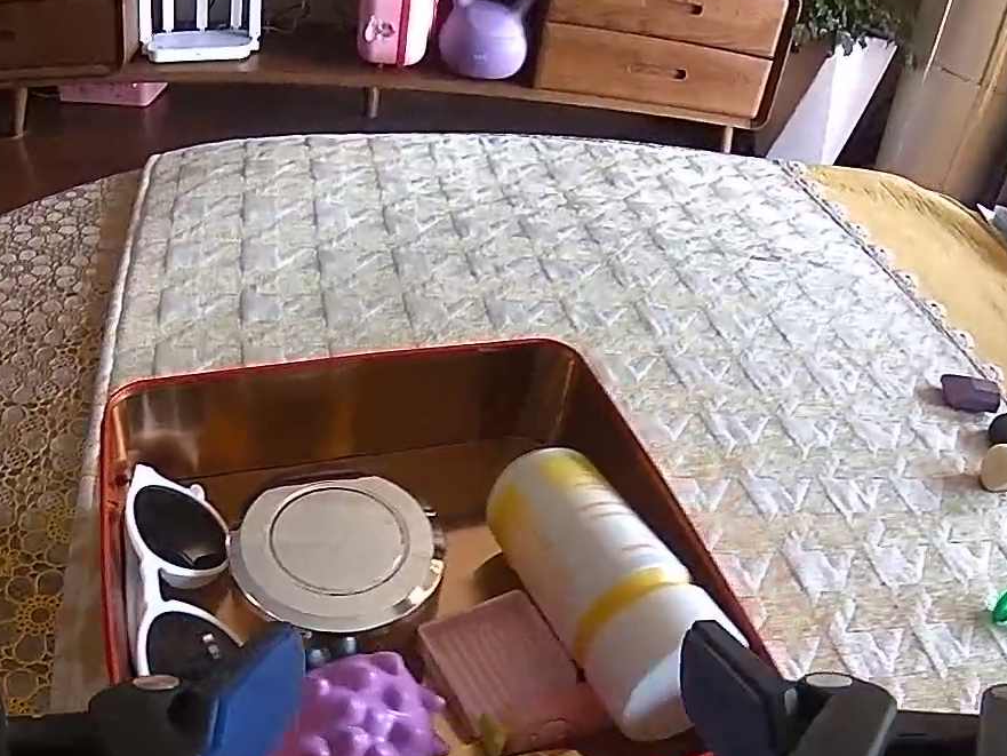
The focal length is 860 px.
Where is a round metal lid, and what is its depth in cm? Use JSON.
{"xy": [338, 551], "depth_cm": 28.2}
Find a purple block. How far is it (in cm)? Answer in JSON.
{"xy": [969, 390], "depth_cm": 45.2}
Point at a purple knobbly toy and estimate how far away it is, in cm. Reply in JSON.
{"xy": [366, 747], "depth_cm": 21.1}
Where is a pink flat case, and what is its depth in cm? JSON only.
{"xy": [503, 666], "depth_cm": 27.6}
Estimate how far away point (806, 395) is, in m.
0.444
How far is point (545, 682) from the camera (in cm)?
27.2
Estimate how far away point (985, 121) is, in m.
1.625
